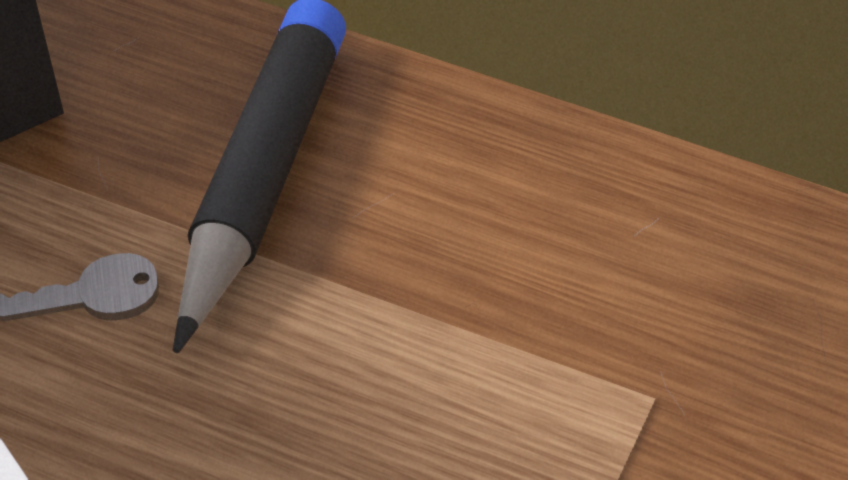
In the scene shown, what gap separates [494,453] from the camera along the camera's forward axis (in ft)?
1.116

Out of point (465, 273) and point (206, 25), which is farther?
point (206, 25)

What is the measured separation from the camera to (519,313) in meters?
0.368

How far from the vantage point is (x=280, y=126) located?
1.277ft

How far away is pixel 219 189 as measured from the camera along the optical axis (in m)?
0.373

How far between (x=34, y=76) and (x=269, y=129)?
6.6 centimetres

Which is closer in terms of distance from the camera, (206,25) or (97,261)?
(97,261)

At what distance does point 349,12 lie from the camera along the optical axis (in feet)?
4.749

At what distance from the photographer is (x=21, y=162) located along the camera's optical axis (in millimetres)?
405

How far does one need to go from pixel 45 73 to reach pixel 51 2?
0.180 ft

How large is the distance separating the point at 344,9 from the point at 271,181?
3.579 feet

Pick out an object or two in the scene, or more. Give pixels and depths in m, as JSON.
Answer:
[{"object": "key", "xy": [93, 291], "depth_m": 0.369}]

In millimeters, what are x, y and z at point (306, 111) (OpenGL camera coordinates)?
(-31, 34, -399)

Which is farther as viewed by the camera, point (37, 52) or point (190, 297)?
point (37, 52)

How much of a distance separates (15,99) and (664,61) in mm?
1053

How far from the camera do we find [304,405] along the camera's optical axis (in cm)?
35.0

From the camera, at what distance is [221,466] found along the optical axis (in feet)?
1.111

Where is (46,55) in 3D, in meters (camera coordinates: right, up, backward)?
(-0.098, 0.048, -0.400)
